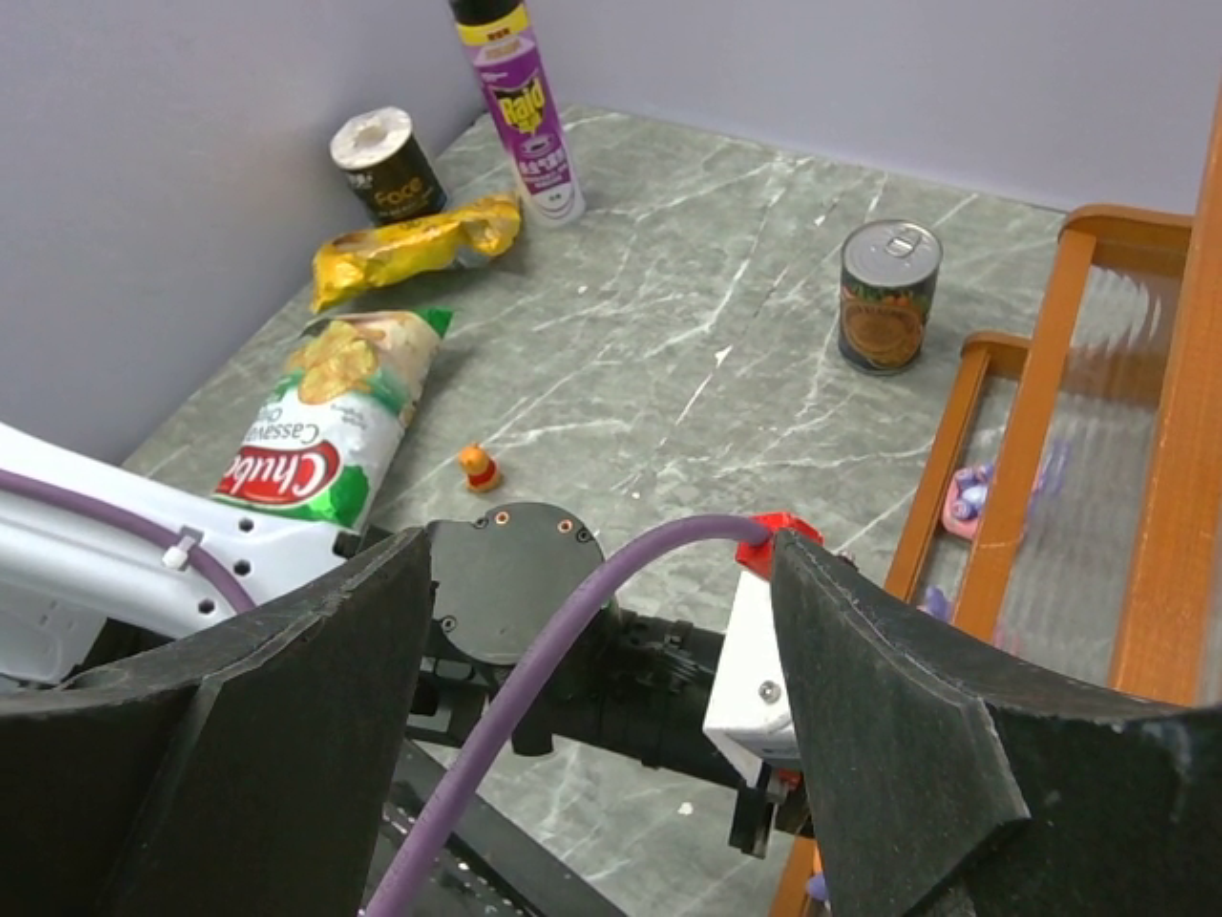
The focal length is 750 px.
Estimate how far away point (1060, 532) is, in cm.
54.4
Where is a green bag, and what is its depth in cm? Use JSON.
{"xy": [335, 411], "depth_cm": 63.8}
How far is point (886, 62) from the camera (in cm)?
69.9
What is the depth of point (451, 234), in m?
0.751
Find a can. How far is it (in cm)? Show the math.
Position in the image: (888, 293)
Edges: (886, 372), (893, 221)
Span in the image = √((893 - 886)² + (372 - 221)²) = 151 px
Real span ≈ 12.3 cm
Distance = focal length × real span / span in the image = 750 × 12.3 / 151 = 61.1 cm
